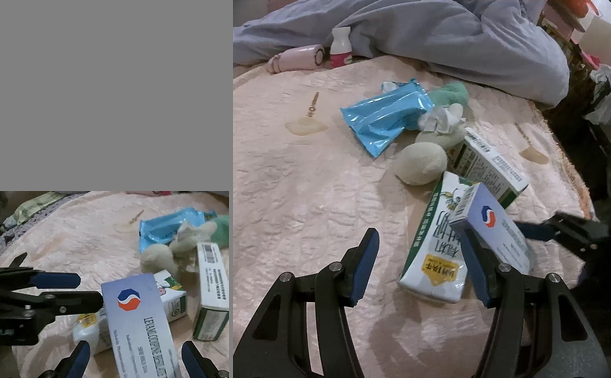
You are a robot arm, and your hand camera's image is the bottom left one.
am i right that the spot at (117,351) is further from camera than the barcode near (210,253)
no
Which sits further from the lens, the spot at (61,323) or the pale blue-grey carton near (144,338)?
spot at (61,323)
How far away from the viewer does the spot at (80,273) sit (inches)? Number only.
10.6
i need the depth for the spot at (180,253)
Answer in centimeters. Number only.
15.6
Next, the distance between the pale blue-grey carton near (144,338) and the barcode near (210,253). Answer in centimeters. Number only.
10.9
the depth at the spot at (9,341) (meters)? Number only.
0.065
